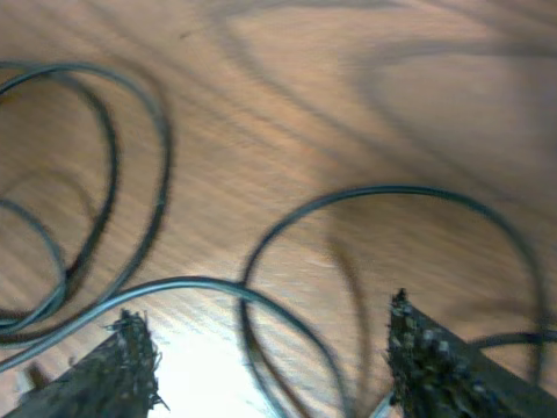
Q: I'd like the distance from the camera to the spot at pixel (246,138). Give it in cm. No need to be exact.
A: 20 cm.
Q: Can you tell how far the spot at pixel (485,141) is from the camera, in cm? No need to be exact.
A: 18 cm.
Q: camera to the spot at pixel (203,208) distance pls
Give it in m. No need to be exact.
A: 0.20 m.
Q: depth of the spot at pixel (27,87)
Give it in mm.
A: 227 mm.
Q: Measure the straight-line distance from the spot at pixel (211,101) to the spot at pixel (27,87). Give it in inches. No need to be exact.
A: 5 in.
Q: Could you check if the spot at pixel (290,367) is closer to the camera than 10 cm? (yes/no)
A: No.
